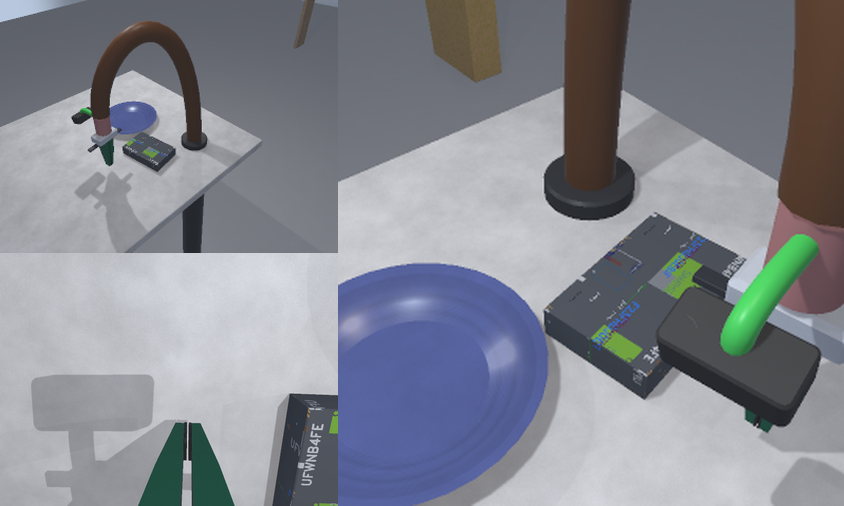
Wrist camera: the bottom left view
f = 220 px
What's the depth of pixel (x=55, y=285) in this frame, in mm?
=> About 165 mm
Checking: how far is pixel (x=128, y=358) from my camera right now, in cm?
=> About 17.2 cm
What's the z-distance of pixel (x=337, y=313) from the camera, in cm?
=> About 14.4 cm
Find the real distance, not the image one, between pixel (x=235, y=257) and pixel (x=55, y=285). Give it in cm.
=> About 12.7 cm
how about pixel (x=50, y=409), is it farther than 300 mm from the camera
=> No
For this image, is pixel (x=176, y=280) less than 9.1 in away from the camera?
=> Yes
